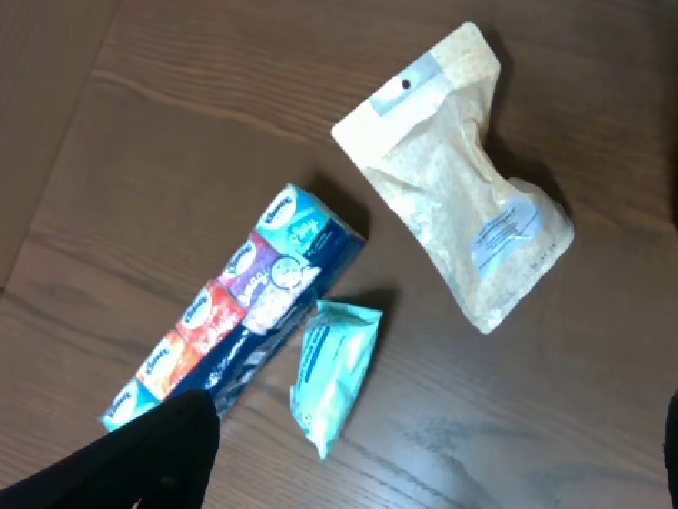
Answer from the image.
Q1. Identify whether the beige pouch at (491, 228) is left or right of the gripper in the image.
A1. right

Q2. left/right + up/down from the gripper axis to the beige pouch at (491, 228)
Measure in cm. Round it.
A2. 7 cm to the right, 7 cm down

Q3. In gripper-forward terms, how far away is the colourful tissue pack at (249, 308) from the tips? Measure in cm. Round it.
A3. around 25 cm

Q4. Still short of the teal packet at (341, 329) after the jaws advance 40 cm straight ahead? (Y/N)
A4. N

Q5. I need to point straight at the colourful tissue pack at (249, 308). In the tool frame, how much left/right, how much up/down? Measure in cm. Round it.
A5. 13 cm to the left, 14 cm down

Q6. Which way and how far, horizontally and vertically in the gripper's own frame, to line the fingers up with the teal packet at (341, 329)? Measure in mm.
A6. 52 mm to the left, 147 mm down

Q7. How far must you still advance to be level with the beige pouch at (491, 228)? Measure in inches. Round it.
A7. around 10 in

